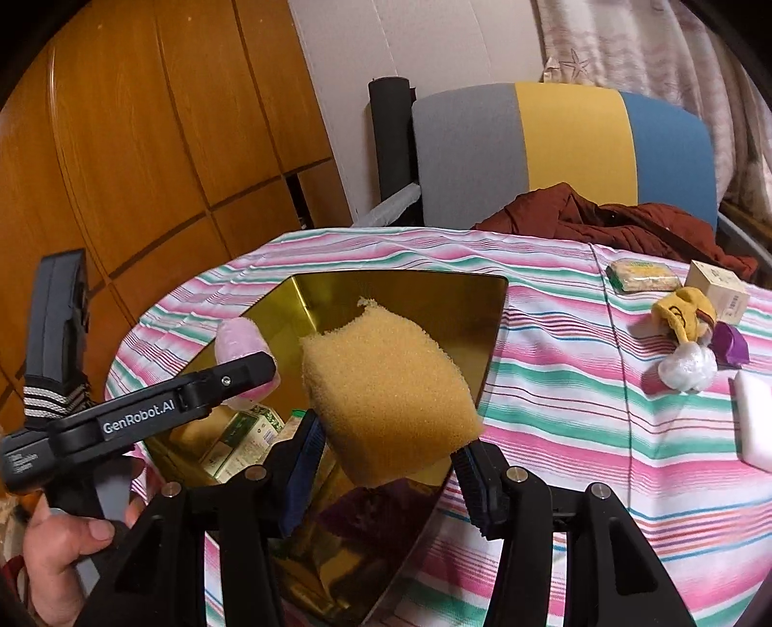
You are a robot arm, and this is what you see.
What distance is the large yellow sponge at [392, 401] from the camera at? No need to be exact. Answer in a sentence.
Measured from the camera, the large yellow sponge at [392, 401] is 0.09 m away.
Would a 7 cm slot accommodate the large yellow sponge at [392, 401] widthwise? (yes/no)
yes
